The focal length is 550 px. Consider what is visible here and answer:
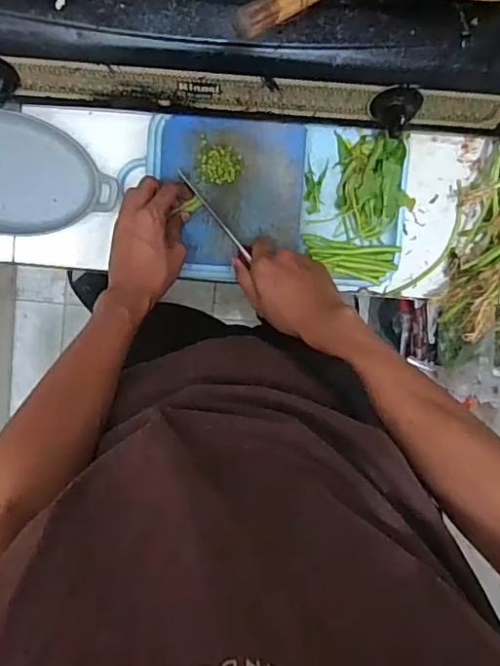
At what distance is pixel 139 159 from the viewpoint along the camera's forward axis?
644mm

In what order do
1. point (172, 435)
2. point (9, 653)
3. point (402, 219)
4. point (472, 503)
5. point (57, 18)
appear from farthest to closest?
point (402, 219) > point (57, 18) > point (472, 503) > point (172, 435) > point (9, 653)

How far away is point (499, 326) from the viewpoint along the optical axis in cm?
114.9

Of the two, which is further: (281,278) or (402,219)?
(402,219)

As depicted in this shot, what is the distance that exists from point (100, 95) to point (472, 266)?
0.48 meters

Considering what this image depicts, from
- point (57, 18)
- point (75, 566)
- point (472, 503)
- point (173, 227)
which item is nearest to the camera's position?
point (75, 566)

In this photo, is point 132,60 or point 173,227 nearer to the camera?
point 132,60

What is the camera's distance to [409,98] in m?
0.57

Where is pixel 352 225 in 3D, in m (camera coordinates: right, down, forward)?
(0.126, -0.134, 0.674)

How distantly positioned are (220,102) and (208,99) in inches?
0.55

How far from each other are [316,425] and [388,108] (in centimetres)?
35.7

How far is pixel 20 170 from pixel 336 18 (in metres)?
0.39

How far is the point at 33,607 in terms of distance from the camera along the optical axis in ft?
0.82

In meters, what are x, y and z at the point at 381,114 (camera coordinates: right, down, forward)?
(0.142, -0.238, 0.584)

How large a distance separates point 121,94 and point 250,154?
15.6 centimetres

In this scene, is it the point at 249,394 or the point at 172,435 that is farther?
the point at 249,394

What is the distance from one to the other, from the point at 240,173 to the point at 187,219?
0.267 ft

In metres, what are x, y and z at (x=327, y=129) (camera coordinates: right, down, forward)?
(0.095, -0.249, 0.656)

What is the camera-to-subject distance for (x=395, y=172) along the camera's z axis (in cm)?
63.7

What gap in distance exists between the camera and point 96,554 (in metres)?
0.28

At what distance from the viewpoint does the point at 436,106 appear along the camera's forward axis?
579mm

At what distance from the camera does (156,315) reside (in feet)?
3.07

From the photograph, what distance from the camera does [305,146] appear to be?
0.66 m
